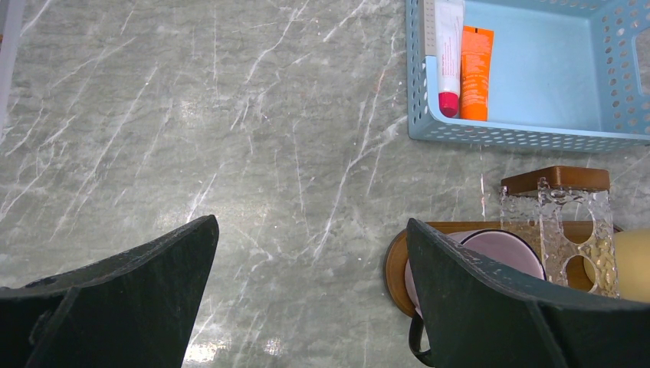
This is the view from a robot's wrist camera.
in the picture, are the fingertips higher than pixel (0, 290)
yes
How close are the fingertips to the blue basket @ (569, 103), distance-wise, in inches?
17.5
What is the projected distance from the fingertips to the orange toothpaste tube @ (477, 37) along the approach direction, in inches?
12.5
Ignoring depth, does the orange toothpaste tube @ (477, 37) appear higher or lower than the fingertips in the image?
higher
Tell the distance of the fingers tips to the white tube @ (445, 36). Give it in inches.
13.5
